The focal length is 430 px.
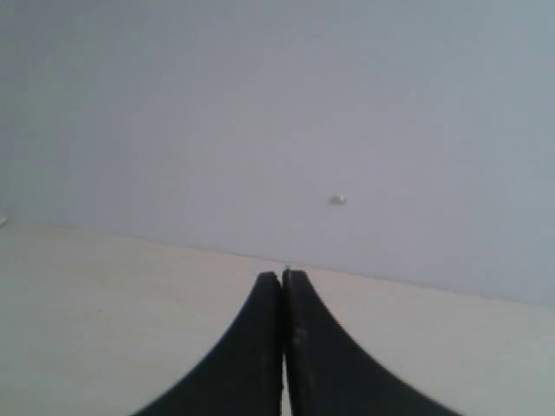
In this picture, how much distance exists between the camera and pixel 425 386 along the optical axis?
49.1 centimetres

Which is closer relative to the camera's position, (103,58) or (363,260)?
(103,58)

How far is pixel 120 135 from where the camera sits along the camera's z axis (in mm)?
638

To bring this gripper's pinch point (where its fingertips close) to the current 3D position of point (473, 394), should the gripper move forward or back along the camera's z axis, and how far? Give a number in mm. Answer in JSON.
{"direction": "forward", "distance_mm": 372}

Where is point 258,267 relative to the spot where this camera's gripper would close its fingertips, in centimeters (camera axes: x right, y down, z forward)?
(-3.0, 9.8, 58.6)

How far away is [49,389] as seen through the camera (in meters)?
0.415

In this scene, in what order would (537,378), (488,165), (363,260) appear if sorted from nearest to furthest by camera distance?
(537,378) → (488,165) → (363,260)

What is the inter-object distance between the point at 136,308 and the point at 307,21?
16.94 inches

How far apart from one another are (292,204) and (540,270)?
0.415 meters

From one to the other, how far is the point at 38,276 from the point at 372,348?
45.3 cm

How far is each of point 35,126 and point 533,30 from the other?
696mm

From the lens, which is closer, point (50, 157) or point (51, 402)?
point (51, 402)

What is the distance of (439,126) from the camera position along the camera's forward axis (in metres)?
0.603

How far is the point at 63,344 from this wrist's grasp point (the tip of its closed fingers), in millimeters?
450

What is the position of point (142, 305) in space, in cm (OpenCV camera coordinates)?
(-17.4, 15.2, 56.0)

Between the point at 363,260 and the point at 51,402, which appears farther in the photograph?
the point at 363,260

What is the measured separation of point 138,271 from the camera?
636mm

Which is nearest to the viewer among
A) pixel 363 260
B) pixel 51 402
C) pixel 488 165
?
pixel 51 402

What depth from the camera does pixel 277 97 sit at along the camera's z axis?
598mm

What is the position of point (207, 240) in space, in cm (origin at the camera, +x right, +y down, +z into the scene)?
(-11.4, 8.6, 70.9)

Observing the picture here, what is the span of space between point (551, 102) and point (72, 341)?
2.201ft

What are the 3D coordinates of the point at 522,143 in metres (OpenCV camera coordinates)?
(0.347, -0.064, 0.607)

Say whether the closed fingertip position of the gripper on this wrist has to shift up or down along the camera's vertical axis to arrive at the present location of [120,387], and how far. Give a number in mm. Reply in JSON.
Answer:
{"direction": "down", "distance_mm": 166}

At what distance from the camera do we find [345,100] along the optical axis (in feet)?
1.950

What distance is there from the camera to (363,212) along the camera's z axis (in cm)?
67.0

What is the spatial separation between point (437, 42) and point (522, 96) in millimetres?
141

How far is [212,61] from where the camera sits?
0.581 m
